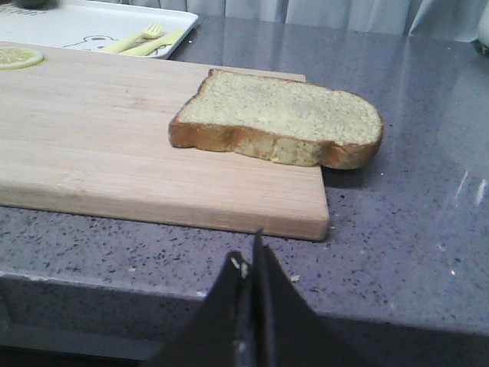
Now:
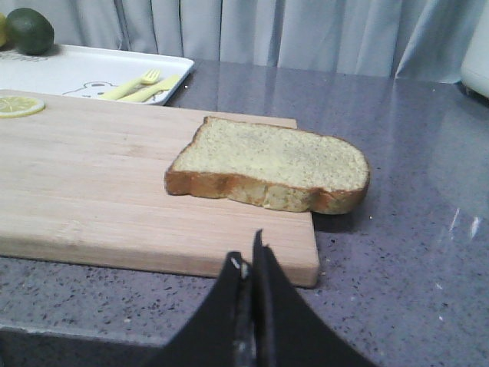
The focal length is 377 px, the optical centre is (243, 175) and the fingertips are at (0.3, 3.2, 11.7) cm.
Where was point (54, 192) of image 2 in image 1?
[54, 142]
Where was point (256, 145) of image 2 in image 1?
[264, 98]
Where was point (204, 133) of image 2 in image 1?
[209, 85]
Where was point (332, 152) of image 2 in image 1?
[344, 106]
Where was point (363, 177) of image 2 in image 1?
[376, 131]
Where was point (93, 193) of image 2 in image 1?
[94, 144]
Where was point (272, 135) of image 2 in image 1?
[281, 88]
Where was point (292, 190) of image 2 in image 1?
[302, 142]
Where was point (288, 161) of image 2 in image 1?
[297, 114]
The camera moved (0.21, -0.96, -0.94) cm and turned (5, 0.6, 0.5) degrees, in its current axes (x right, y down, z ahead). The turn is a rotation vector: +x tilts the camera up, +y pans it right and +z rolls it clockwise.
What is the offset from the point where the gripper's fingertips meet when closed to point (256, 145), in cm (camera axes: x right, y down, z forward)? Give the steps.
In image 1: (264, 98)
Lens distortion: small
Without the rotation = (264, 98) rotated by (-5, -0.6, -0.5) degrees = (259, 132)
Parallax in y = 132 − 145 = -13 px
Pixels from centre = 132 − 175 = -43 px
Depth = (focal length × move down − pixels from centre × move ahead) / parallax = (377 × (-0.96) − (-43) × (-0.94)) / (-13) = (-361.92 − 40.42) / (-13) = -402.34 / (-13) = 30.9 cm
Right of the camera = (x − centre x) × depth / focal length = (256 − 243) × 30.9 / 377 = 1.1 cm
Down from the camera = (y − centre y) × depth / focal length = (145 − 175) × 30.9 / 377 = -2.5 cm
From the fingertips = (right, down, depth) − fingertips = (1.1, -2.5, 30.9) − (0.3, 3.2, 11.7) = (0.8, -5.7, 19.2) cm
Would closing now pinch that exact spot? no
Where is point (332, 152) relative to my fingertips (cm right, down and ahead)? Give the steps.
In image 1: (344, 106)
Lens distortion: small
Without the rotation = (344, 106) rotated by (-5, -0.6, -0.5) degrees = (338, 139)
Parallax in y = 139 − 152 = -13 px
Pixels from centre = 139 − 175 = -36 px
Depth = (focal length × move down − pixels from centre × move ahead) / parallax = (377 × (-0.96) − (-36) × (-0.94)) / (-13) = (-361.92 − 33.84) / (-13) = -395.76 / (-13) = 30.4 cm
Right of the camera = (x − centre x) × depth / focal length = (332 − 243) × 30.4 / 377 = 7.2 cm
Down from the camera = (y − centre y) × depth / focal length = (152 − 175) × 30.4 / 377 = -1.9 cm
From the fingertips = (right, down, depth) − fingertips = (7.2, -1.9, 30.4) − (0.3, 3.2, 11.7) = (6.9, -5.1, 18.7) cm
Would closing now pinch that exact spot? no
